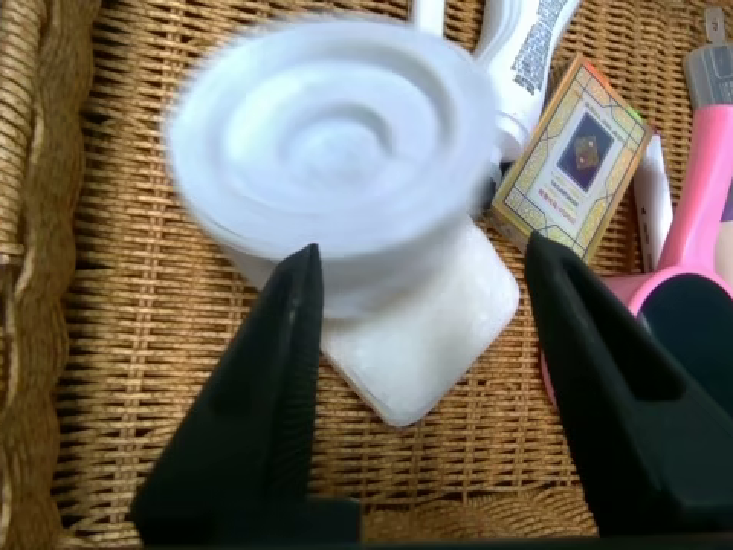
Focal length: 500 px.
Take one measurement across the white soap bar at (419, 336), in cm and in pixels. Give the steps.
Actual size ≈ 8.5 cm
Edge pixels: (351, 385), (509, 272)
Size in the image = √((509 − 351)² + (385 − 272)²) = 194 px
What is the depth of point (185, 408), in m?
0.190
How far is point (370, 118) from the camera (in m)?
0.167
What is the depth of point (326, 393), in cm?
21.1
